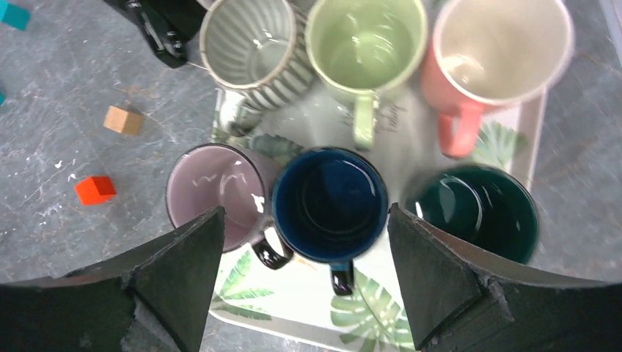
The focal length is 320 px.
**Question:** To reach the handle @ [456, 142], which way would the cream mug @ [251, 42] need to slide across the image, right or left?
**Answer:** Right.

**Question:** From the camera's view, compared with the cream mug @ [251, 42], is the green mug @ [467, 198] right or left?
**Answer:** Right.

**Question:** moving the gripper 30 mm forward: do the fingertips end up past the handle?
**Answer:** No.

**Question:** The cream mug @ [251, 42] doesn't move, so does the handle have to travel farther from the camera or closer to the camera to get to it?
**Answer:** Farther.

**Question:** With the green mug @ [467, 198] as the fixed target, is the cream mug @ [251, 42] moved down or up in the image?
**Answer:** Down.

